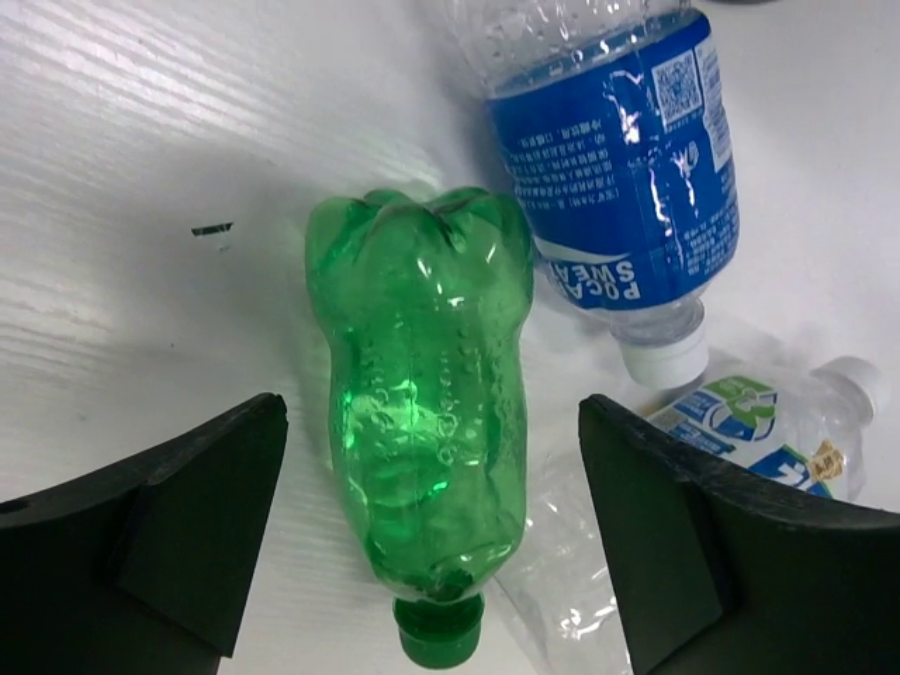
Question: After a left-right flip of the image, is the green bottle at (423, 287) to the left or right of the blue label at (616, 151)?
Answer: right

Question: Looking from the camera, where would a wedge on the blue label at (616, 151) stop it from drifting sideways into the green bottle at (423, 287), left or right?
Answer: left

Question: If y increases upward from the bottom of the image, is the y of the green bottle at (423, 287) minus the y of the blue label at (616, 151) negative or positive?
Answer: negative

